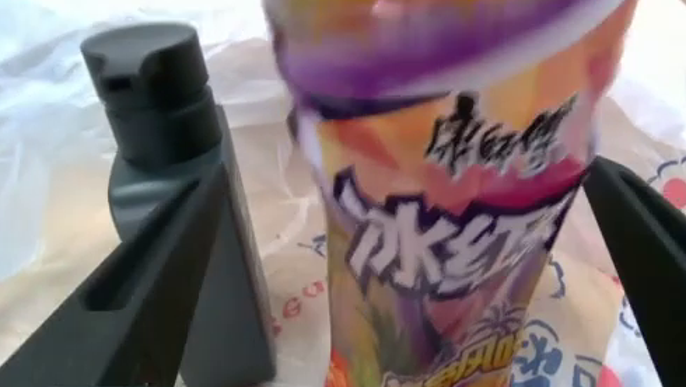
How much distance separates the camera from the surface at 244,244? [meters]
0.142 m
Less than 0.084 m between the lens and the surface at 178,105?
No
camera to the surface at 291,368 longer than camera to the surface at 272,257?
No
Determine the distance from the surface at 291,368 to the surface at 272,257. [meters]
0.063 m
